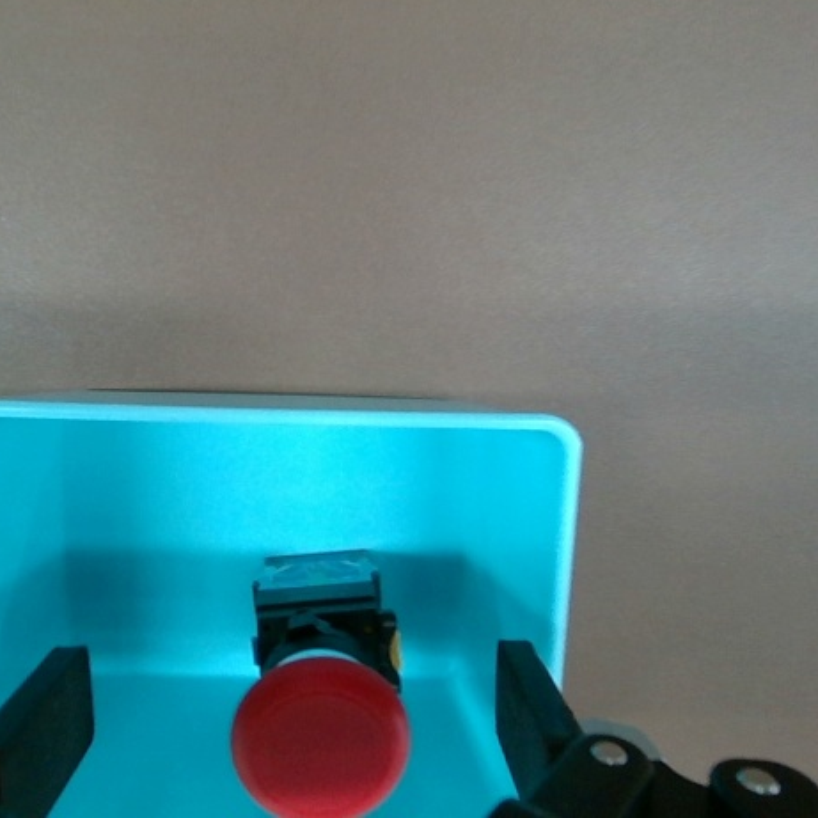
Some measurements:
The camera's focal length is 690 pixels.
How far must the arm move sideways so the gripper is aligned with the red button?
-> right 0.7 centimetres
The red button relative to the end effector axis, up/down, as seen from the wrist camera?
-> down 0.3 centimetres
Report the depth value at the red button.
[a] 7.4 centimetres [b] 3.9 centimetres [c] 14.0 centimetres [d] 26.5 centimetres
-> [c]
